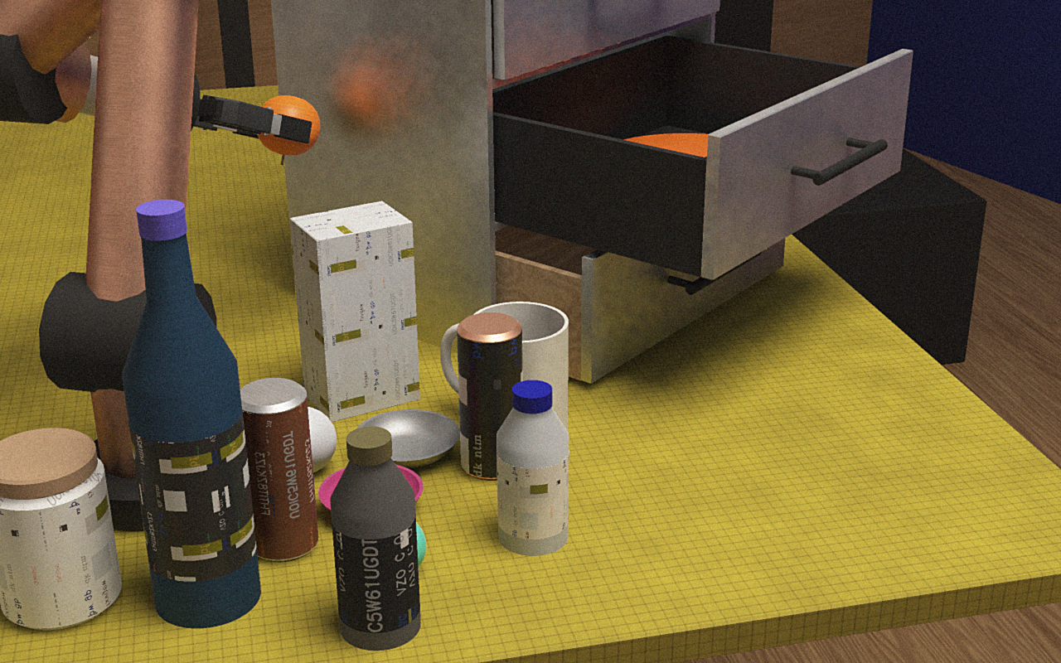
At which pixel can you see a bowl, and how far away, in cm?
[417, 435], 123.2 cm

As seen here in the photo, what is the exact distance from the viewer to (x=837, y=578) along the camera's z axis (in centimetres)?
103.8

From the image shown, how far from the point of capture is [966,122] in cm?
446.1

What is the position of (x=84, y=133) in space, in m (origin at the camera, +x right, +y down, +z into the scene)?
(-0.668, -0.297, 2.095)

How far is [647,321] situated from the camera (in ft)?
4.475

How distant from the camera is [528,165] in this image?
1.271 metres

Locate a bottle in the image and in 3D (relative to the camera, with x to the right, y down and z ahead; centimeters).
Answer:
[375,545], at (-10.3, 14.2, 92.8)

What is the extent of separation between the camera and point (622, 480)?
3.836ft

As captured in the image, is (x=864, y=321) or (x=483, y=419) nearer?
(x=483, y=419)

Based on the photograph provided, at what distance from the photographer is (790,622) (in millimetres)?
1005

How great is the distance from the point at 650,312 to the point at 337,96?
37.3cm

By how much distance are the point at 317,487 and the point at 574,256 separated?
0.539 metres

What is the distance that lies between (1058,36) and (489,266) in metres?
3.275

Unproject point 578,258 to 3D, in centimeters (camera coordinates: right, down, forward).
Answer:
(5.4, -8.4, 159.5)

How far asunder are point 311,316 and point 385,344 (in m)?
0.071

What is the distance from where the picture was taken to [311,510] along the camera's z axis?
105.9 cm

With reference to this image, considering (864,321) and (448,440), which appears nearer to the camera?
(448,440)

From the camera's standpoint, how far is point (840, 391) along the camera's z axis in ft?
4.309
